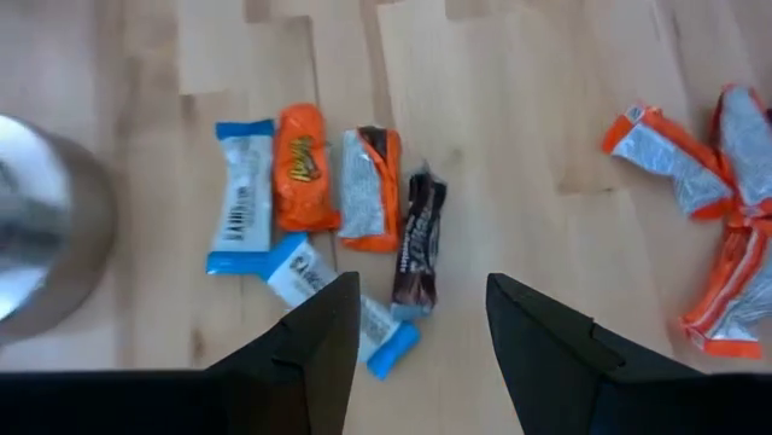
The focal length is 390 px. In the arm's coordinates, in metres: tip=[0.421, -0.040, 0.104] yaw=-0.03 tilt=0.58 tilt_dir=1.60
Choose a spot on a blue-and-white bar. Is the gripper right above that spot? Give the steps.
Blue-and-white bar: pixel (376, 326)
Spot straight below the gripper: (416, 300)
Gap right in the image ≈ -0.021 m
Gap up in the image ≈ -0.014 m
Image right, in the arm's axes = (cos(yaw), sin(yaw)) = (cos(-0.03), sin(-0.03)) = (1.000, -0.030)
Image up, in the arm's axes = (-sin(yaw), cos(yaw)) = (0.030, 1.000)
Move = gap right * image right + gap up * image up = -0.021 * (1.000, -0.030) + (-0.014) * (0.030, 1.000) = (-0.021, -0.013) m
New position = tip + move = (0.421, -0.040) + (-0.021, -0.013) = (0.400, -0.053) m
Length of the move = sqrt((-0.021)^2 + (-0.013)^2) = 0.025 m
Lined up (within 0.02 m)? 0.025 >= 0.02, so no
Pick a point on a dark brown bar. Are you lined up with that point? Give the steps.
Dark brown bar: pixel (420, 242)
Spot straight below the gripper: (416, 300)
Gap right in the image ≈ 0.003 m
Gap up in the image ≈ 0.030 m
Image right, in the arm's axes = (cos(yaw), sin(yaw)) = (cos(-0.03), sin(-0.03)) = (1.000, -0.030)
Image up, in the arm's axes = (-sin(yaw), cos(yaw)) = (0.030, 1.000)
Move = gap right * image right + gap up * image up = 0.003 * (1.000, -0.030) + 0.030 * (0.030, 1.000) = (0.004, 0.030) m
New position = tip + move = (0.421, -0.040) + (0.004, 0.030) = (0.425, -0.010) m
Length of the move = sqrt(0.004^2 + 0.030^2) = 0.030 m
Lined up (within 0.02 m)? 0.030 >= 0.02, so no
